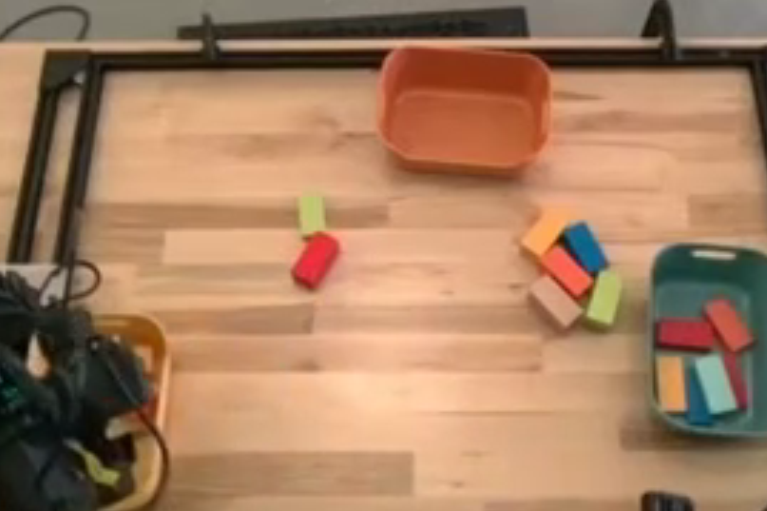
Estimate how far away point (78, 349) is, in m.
0.847
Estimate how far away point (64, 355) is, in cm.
83.5
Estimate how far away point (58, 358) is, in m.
0.845
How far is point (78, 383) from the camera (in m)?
0.782
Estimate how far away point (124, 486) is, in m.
0.790
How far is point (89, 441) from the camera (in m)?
0.810
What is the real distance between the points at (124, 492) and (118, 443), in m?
0.048
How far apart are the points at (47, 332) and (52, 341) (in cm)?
1.1
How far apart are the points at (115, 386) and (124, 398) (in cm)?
1.3
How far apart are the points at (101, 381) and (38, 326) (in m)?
0.107
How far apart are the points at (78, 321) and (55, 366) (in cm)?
5.3
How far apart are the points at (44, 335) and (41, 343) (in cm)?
0.8
